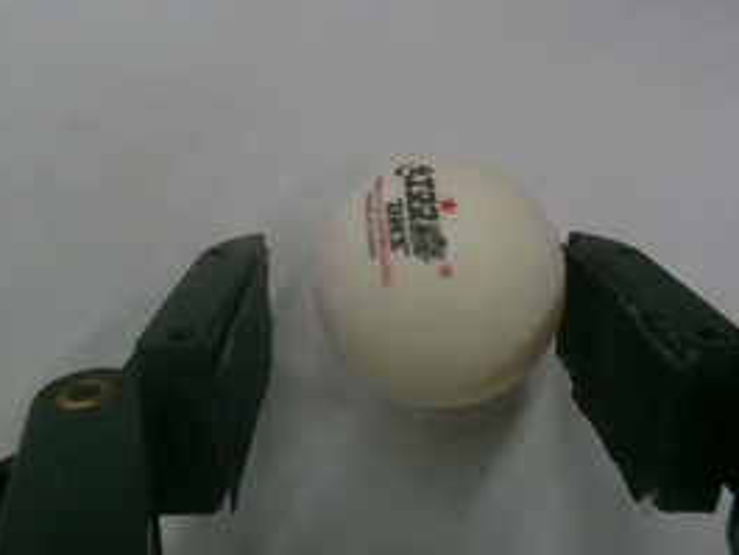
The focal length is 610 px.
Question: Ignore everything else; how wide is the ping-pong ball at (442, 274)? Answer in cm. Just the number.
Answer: 3.5

